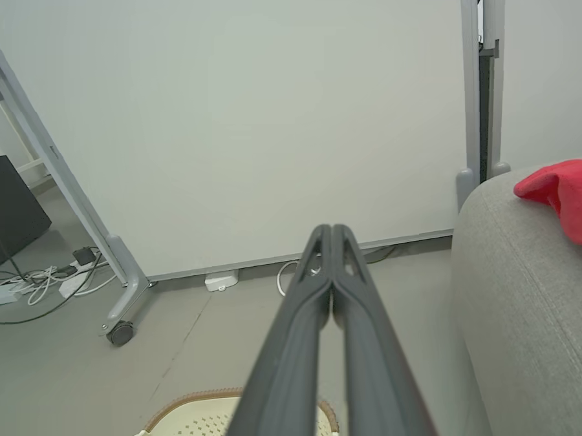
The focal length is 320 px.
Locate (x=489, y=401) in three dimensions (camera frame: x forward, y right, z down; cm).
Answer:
(34.1, 23.3, 21.9)

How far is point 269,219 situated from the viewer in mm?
846

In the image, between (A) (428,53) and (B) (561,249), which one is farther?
(A) (428,53)

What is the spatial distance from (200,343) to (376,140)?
649 millimetres

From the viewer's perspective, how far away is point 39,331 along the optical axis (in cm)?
108.9

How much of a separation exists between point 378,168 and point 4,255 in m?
2.036

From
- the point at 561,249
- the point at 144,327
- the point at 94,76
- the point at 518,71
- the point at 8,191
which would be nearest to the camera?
the point at 561,249

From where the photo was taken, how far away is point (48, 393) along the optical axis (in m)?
0.830

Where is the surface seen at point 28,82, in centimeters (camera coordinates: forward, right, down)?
(76.7, -59.1, -30.7)

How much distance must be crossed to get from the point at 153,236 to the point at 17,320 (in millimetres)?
701

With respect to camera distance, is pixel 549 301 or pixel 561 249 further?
pixel 561 249

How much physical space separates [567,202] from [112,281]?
135.0 cm

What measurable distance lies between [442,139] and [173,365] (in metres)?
0.814

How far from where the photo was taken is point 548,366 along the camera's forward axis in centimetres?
21.6

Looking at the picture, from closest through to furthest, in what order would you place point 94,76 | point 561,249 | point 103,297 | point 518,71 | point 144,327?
point 561,249, point 518,71, point 94,76, point 144,327, point 103,297

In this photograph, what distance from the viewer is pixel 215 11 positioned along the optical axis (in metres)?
0.624

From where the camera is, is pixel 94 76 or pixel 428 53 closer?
pixel 428 53

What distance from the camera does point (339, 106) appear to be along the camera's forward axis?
2.201ft

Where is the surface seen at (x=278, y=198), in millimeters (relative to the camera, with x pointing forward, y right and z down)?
(809, -32, -48)

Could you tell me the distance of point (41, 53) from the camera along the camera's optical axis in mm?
727

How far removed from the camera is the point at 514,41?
1.785 ft

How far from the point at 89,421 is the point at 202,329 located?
11.31 inches

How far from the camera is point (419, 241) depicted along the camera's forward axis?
0.887 metres
